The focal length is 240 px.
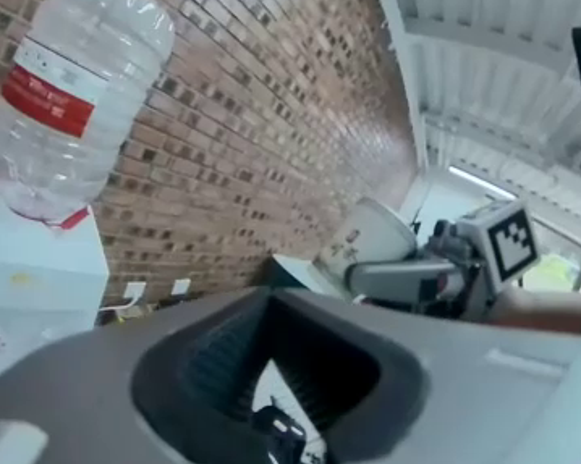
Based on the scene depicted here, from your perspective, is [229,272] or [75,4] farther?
[229,272]

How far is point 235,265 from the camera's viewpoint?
1465 mm

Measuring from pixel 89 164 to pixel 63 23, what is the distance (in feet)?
0.73

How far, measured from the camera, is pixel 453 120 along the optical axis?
106.10 inches

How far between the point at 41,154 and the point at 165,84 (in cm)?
51.2

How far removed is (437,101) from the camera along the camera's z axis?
2611 millimetres

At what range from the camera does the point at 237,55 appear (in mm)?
715

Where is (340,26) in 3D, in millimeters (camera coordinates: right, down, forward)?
(301, -1051, 991)

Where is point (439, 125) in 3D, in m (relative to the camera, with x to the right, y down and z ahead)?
(1.991, -1.290, 2.783)

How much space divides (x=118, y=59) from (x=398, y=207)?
489.2cm

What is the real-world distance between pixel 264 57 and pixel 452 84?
8.322 ft

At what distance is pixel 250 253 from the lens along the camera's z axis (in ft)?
4.95

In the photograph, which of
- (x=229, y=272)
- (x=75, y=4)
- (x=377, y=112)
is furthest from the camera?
(x=377, y=112)

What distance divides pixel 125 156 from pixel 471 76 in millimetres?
3007

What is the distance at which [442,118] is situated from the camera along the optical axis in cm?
274.2

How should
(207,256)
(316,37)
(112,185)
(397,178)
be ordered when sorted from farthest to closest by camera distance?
(397,178) > (207,256) > (316,37) > (112,185)

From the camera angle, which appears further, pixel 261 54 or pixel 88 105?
pixel 261 54

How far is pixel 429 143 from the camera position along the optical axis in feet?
12.27

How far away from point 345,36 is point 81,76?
53.21 inches

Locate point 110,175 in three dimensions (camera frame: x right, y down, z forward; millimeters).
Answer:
(-573, -158, 644)

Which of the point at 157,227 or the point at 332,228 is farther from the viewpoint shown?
the point at 332,228

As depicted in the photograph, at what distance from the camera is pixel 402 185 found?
3896mm

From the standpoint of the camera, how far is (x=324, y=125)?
4.470 feet
